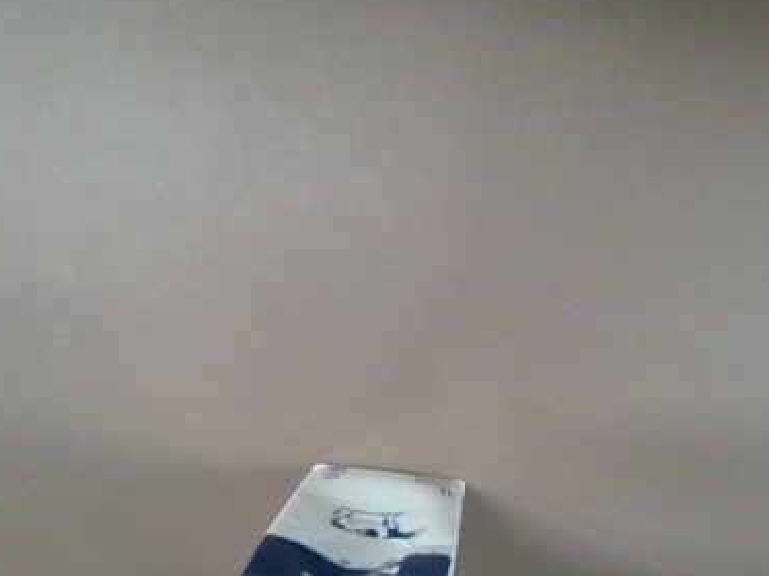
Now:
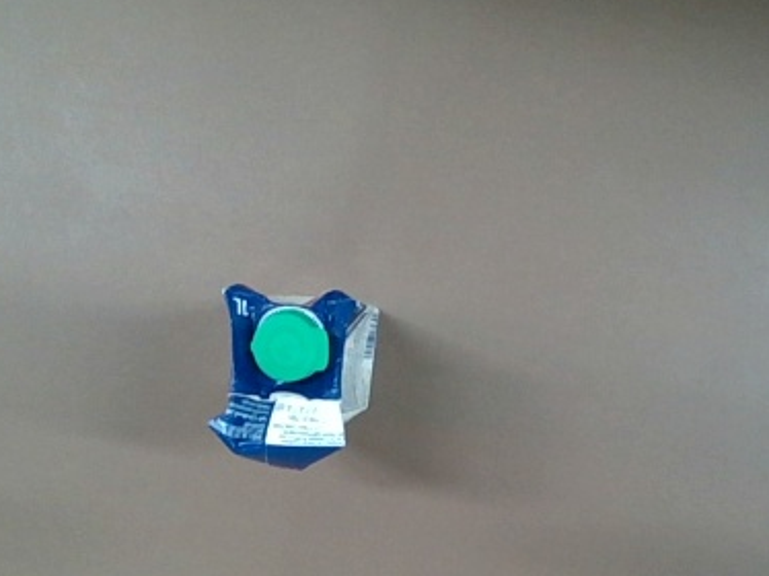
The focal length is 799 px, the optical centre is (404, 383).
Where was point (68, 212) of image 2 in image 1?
[50, 343]
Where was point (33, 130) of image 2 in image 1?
[3, 233]
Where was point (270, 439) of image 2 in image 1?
out of view
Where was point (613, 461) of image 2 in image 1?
out of view
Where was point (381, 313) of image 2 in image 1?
[470, 490]
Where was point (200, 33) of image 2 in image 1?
[221, 98]
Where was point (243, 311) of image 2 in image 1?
out of view
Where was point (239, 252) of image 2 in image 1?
[275, 400]
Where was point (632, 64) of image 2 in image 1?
out of view
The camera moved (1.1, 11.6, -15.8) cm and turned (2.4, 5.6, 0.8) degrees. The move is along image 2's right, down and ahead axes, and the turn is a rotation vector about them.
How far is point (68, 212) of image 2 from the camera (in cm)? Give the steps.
Match in image 1: (50, 343)
Lens distortion: small
Without the rotation = (50, 343) rotated by (-2.4, -5.6, -0.8) degrees = (-48, 381)
Disparity in y = 381 − 212 = 169 px
Pixels from centre = 381 − 383 = -2 px
Depth = (focal length × move down − pixels from centre × move ahead) / disparity = (799 × 11.6 − (-2) × (-15.8)) / 169 = (9268.4 − 31.6) / 169 = 9236.8 / 169 = 54.7 cm
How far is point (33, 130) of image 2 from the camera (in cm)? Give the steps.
Match in image 1: (3, 233)
Lens distortion: small
Without the rotation = (3, 233) rotated by (-2.4, -5.6, -0.8) degrees = (-99, 266)
Disparity in y = 266 − 130 = 136 px
Pixels from centre = 266 − 383 = -117 px
Depth = (focal length × move down − pixels from centre × move ahead) / disparity = (799 × 11.6 − (-117) × (-15.8)) / 136 = (9268.4 − 1848.6) / 136 = 7419.8 / 136 = 54.6 cm
